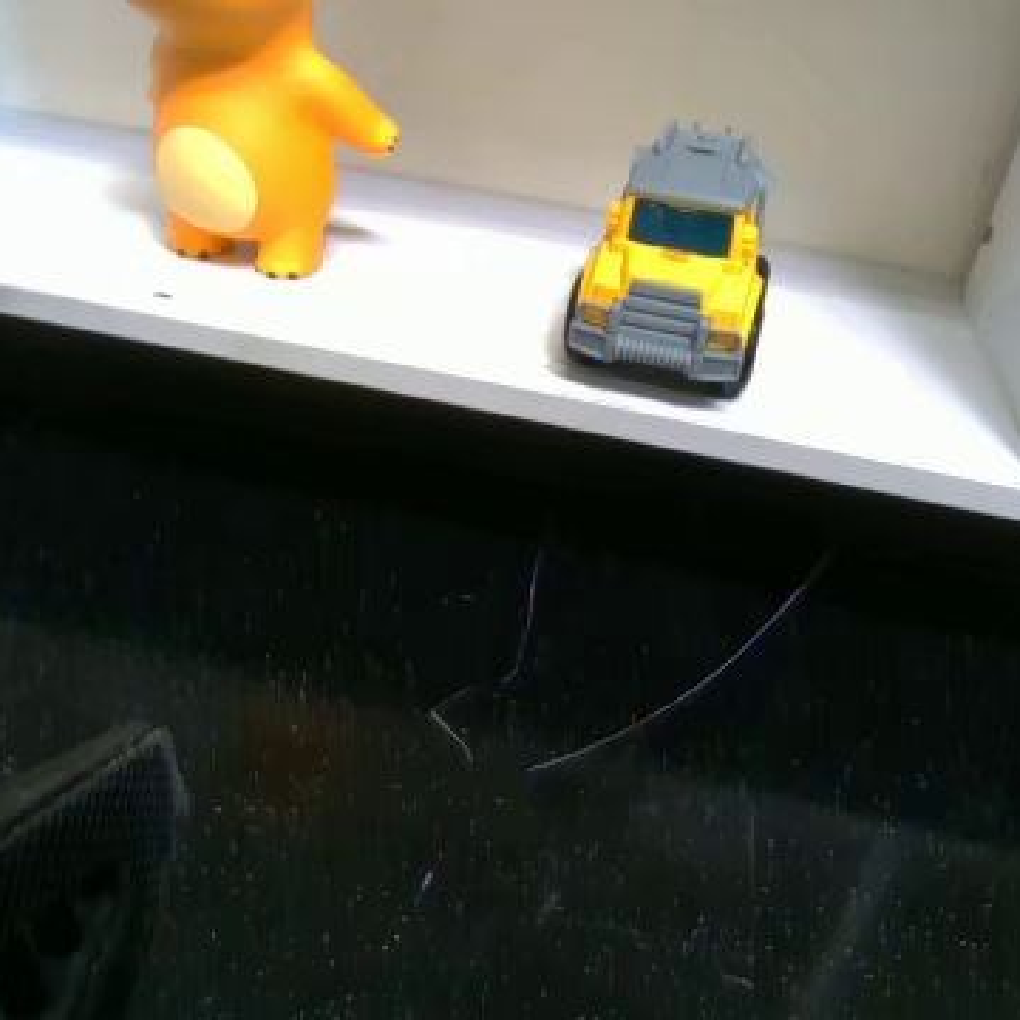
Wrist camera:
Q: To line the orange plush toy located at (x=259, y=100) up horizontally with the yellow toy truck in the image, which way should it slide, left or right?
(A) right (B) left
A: (A)
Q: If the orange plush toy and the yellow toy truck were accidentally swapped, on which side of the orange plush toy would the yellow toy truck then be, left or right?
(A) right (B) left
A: (B)
